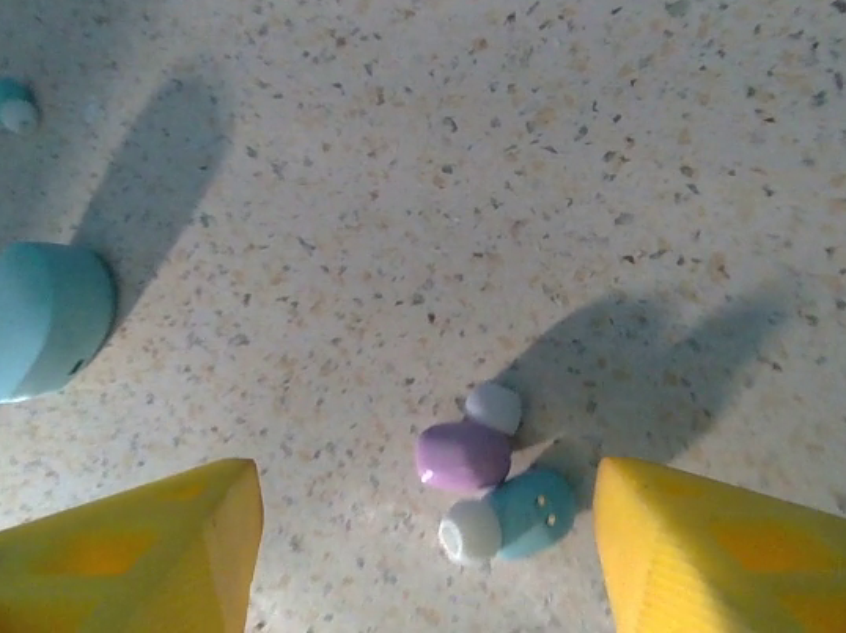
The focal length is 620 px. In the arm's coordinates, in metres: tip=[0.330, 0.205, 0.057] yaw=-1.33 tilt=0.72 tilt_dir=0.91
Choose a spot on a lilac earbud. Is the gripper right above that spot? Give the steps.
Lilac earbud: at (463, 456)
Spot straight below the gripper: (514, 444)
Gap right in the picture ~ -0.009 m
Gap up in the picture ~ -0.003 m
Picture right, in the arm's axes = (cos(yaw), sin(yaw)) = (cos(-1.33), sin(-1.33)) = (0.238, -0.971)
Picture up, in the arm's axes = (-sin(yaw), cos(yaw)) = (0.971, 0.238)
Move = gap right * picture right + gap up * picture up = -0.009 * (0.238, -0.971) + (-0.003) * (0.971, 0.238) = (-0.005, 0.008) m
Target = tip + move = (0.330, 0.205) + (-0.005, 0.008) = (0.325, 0.213) m
Length of the move = sqrt((-0.005)**2 + 0.008**2) = 0.009 m
Lined up (within 0.02 m)? 0.009 < 0.02, so yes
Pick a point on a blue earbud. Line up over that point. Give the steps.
Blue earbud: at (533, 512)
Spot straight below the gripper: (514, 444)
Gap right in the picture ~ 0.005 m
Gap up in the picture ~ -0.013 m
Picture right, in the arm's axes = (cos(yaw), sin(yaw)) = (cos(-1.33), sin(-1.33)) = (0.238, -0.971)
Picture up, in the arm's axes = (-sin(yaw), cos(yaw)) = (0.971, 0.238)
Move = gap right * picture right + gap up * picture up = 0.005 * (0.238, -0.971) + (-0.013) * (0.971, 0.238) = (-0.011, -0.008) m
Target = tip + move = (0.330, 0.205) + (-0.011, -0.008) = (0.319, 0.197) m
Length of the move = sqrt((-0.011)**2 + (-0.008)**2) = 0.014 m
Lined up to begin with (within 0.02 m)? 0.014 < 0.02, so yes
